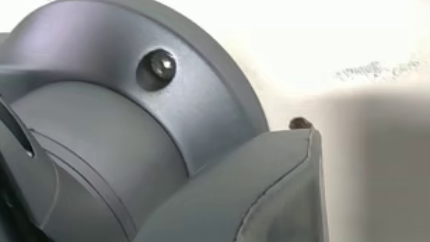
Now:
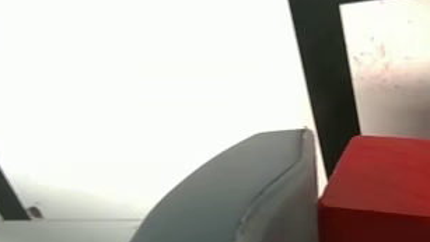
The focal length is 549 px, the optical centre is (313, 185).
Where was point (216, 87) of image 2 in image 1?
out of view
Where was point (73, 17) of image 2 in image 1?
out of view
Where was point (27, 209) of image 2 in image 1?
out of view
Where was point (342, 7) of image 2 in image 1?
out of view
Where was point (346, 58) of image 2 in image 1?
out of view
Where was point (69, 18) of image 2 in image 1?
out of view
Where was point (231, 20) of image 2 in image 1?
out of view
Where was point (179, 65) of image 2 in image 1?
out of view
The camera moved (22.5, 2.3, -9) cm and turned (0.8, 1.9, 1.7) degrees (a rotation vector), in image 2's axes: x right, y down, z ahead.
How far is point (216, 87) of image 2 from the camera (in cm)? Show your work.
Match in image 1: out of view, so can't triangulate
Depth ≈ 21.9 cm
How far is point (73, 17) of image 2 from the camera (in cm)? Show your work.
Match in image 1: out of view, so can't triangulate
Depth ≈ 21.6 cm
